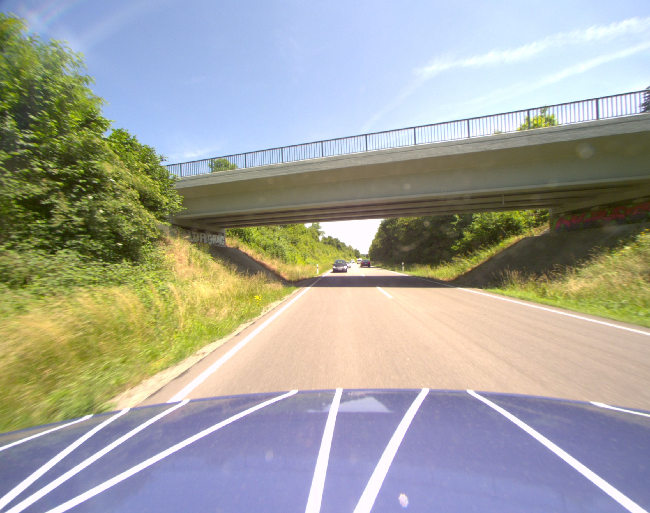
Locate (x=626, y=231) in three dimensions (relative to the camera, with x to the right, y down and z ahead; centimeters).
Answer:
(1461, -119, 1149)

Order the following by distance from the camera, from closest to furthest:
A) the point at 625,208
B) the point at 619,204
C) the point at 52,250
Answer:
the point at 52,250, the point at 625,208, the point at 619,204

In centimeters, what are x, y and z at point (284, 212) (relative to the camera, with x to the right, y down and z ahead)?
(-290, -318, 1896)

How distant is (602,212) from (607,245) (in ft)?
14.0

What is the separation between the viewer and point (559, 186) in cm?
1156

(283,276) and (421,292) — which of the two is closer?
(421,292)

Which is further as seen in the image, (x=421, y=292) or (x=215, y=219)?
(x=215, y=219)

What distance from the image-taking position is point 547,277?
12.5 m

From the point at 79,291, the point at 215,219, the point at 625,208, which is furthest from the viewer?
the point at 215,219

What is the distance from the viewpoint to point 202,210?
1860cm

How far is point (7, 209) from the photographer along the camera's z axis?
743 cm

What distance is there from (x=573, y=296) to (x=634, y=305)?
1.64 m

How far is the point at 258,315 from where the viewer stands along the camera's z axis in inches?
319

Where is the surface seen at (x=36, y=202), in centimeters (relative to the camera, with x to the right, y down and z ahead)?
(-845, -158, 807)

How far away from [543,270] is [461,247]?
11.9 meters

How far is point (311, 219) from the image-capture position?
2047 cm

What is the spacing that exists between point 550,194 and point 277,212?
16.0 m

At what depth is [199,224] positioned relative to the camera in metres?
22.4

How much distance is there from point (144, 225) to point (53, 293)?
13.4 feet

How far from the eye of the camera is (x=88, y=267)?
28.1 ft

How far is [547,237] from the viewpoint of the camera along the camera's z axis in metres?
16.7

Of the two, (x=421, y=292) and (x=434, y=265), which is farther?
(x=434, y=265)

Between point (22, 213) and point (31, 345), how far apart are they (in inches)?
290
